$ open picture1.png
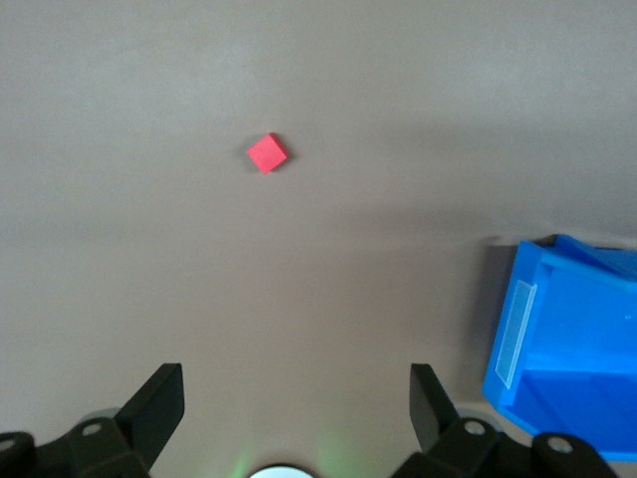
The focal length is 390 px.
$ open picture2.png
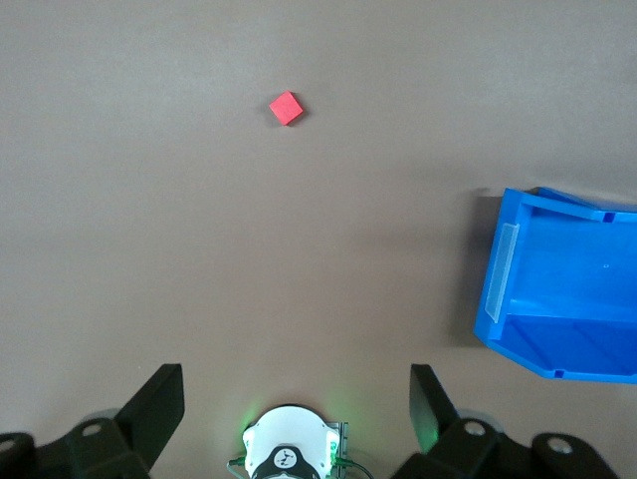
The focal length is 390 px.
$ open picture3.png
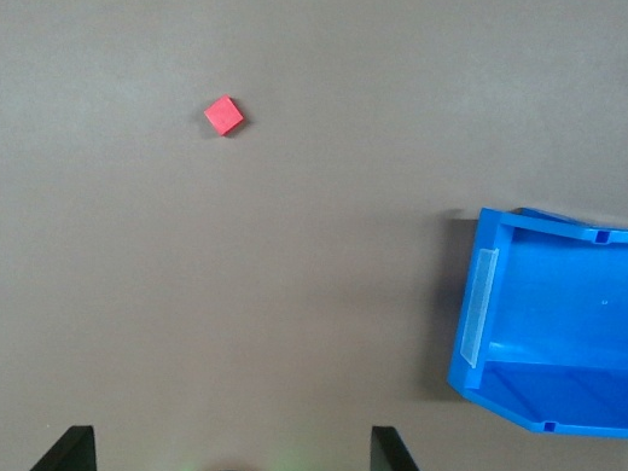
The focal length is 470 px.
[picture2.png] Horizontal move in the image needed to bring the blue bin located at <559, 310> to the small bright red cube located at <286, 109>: left.
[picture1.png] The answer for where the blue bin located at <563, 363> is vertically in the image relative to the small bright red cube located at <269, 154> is down.
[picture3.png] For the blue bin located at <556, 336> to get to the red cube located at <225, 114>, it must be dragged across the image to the left.
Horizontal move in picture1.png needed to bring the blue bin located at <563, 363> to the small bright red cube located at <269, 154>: left.
